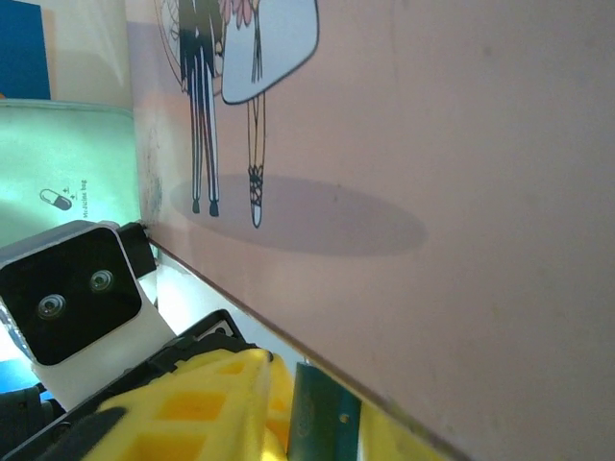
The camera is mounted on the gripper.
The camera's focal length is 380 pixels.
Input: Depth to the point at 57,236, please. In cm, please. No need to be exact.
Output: About 14 cm
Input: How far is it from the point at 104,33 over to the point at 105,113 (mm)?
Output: About 168 mm
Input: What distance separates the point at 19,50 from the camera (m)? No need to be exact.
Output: About 0.54 m
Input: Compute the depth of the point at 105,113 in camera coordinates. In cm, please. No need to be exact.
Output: About 52 cm
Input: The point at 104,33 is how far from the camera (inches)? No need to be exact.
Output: About 23 in
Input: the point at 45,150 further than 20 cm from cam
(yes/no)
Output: Yes
